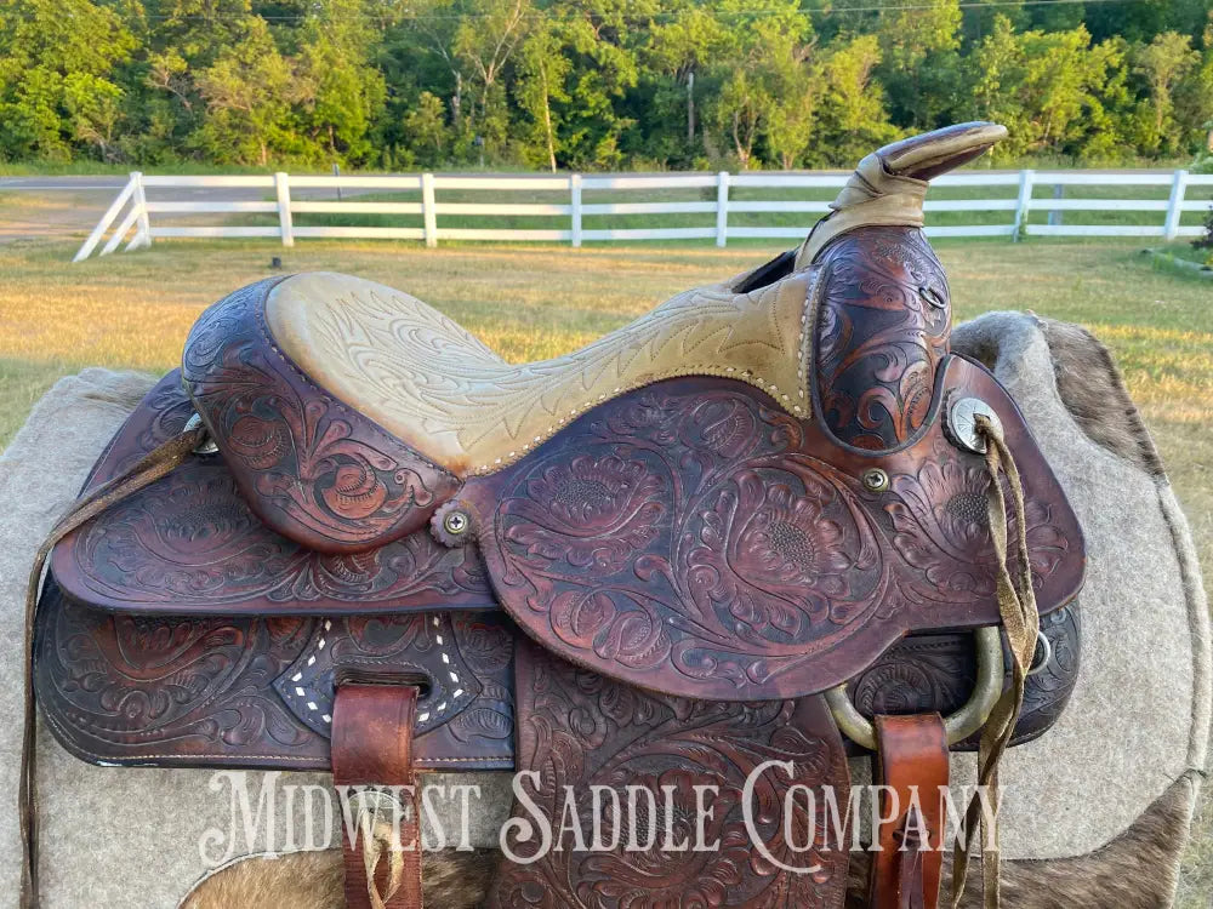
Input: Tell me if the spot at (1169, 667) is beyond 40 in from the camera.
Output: no
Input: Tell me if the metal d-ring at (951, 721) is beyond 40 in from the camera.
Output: no
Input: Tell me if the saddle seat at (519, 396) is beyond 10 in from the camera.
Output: yes
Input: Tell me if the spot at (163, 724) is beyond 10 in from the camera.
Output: yes
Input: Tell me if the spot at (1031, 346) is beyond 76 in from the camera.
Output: no
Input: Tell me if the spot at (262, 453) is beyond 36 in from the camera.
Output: no
